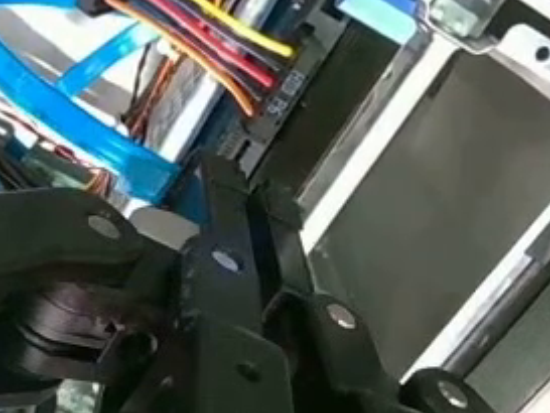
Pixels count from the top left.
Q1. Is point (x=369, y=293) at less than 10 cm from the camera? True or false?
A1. false

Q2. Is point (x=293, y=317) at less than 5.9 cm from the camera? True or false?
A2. false

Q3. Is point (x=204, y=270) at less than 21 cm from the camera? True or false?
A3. true

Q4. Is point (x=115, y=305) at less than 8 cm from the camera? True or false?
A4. false

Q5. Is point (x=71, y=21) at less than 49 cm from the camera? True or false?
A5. true

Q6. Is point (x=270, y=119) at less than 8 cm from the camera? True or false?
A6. false

